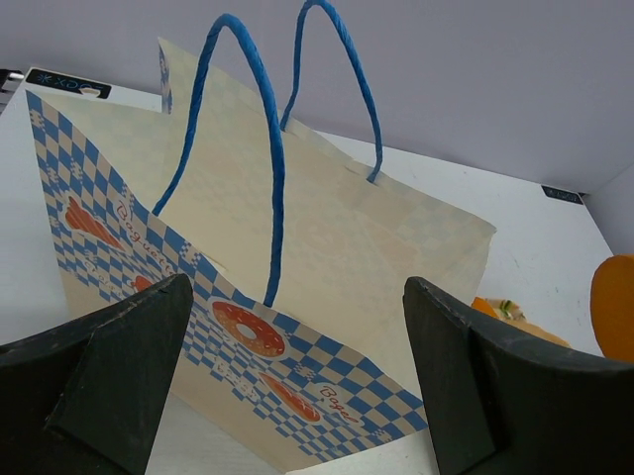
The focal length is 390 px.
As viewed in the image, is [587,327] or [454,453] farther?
[587,327]

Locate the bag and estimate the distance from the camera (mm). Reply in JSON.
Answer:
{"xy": [327, 247], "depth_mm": 358}

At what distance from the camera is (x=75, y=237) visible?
0.28 m

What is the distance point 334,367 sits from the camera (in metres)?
0.20

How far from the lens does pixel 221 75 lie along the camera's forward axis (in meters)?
0.28

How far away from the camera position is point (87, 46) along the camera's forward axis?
0.57 meters

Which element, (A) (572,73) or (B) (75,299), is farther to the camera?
(A) (572,73)

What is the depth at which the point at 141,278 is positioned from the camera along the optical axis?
0.26 meters

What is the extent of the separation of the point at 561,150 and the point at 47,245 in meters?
0.90

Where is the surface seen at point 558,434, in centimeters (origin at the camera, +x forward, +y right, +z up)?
(6.1, 3.9, -3.1)

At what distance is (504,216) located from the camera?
2.449 ft

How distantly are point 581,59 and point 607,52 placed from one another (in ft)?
0.12

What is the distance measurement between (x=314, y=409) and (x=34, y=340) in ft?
0.63

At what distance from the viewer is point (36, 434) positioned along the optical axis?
0.07m

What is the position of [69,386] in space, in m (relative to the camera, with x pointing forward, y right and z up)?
(0.075, -0.047, -0.028)

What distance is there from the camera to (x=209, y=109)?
312 mm

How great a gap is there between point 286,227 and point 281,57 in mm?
359

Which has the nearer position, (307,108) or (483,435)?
(483,435)
